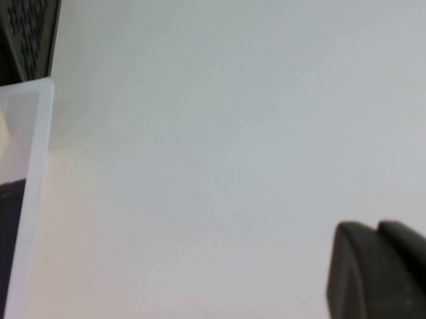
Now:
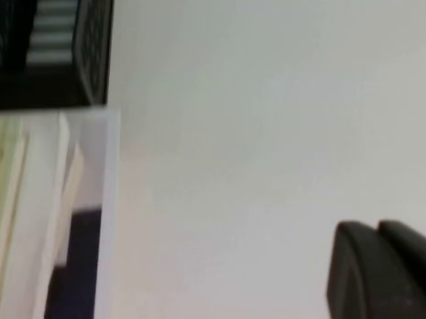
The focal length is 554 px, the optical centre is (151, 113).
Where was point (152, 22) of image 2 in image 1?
[99, 26]
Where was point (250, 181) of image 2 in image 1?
[208, 163]
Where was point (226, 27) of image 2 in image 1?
[178, 26]
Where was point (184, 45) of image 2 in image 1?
[133, 44]
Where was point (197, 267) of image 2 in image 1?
[147, 254]
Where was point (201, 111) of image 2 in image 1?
[151, 100]
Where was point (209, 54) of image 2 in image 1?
[160, 50]
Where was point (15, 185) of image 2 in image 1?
out of view
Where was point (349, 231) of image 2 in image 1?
on the gripper
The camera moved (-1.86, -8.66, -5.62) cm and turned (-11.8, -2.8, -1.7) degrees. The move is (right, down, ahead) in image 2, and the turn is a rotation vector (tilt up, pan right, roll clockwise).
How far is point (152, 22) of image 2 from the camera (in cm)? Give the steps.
Same point in image 1: (99, 26)
Lens distortion: small
Without the rotation = (99, 26) rotated by (11.8, 2.8, 1.7) degrees = (129, -97)
Disparity in y = -97 - 22 = -119 px
Pixels from centre = -97 - 113 = -210 px
Depth = (focal length * move down - pixels from centre * move ahead) / disparity = (554 * (-8.66) - (-210) * (-5.62)) / (-119) = (-4797.64 - 1180.2) / (-119) = -5977.84 / (-119) = 50.2 cm
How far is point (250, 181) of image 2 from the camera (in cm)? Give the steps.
Same point in image 1: (208, 163)
Lens distortion: small
Without the rotation = (208, 163) rotated by (11.8, 2.8, 1.7) degrees = (236, 51)
Disparity in y = 51 - 181 = -130 px
Pixels from centre = 51 - 113 = -62 px
Depth = (focal length * move down - pixels from centre * move ahead) / disparity = (554 * (-8.66) - (-62) * (-5.62)) / (-130) = (-4797.64 - 348.44) / (-130) = -5146.08 / (-130) = 39.6 cm
